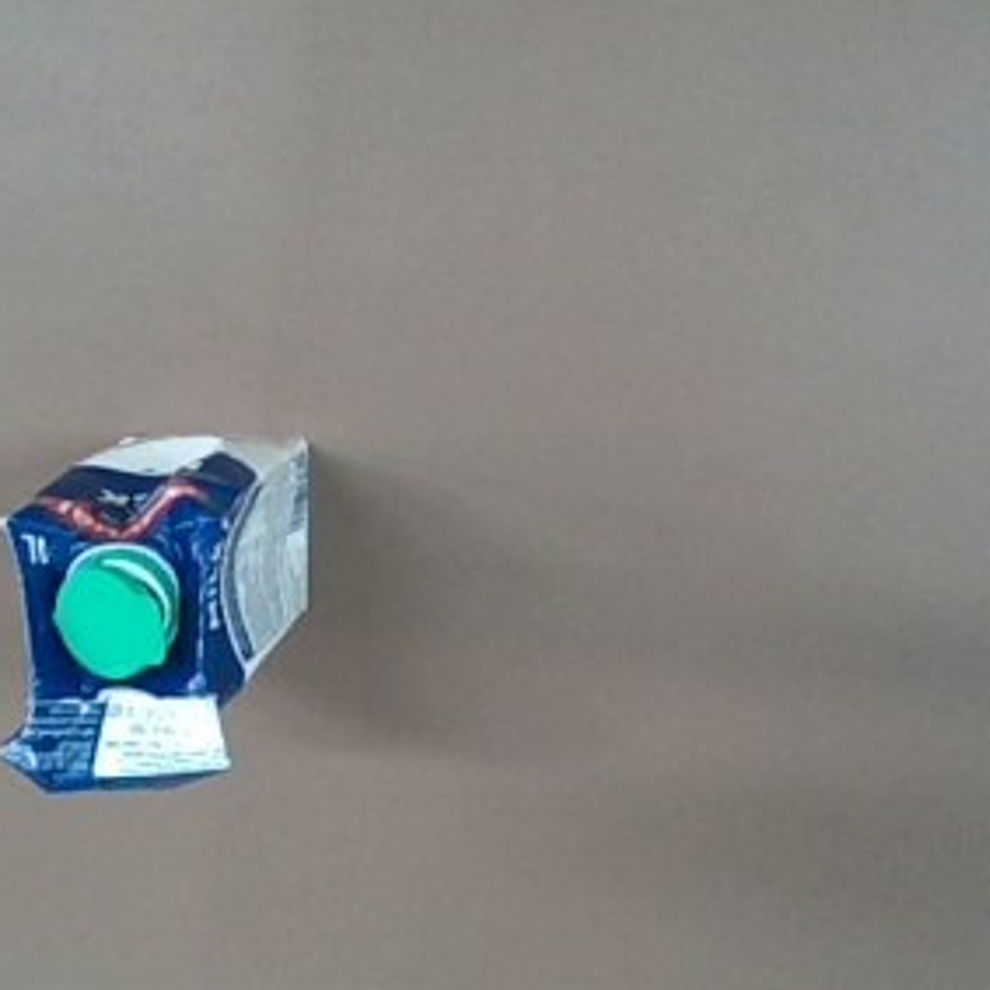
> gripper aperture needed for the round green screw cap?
About 3.2 centimeters
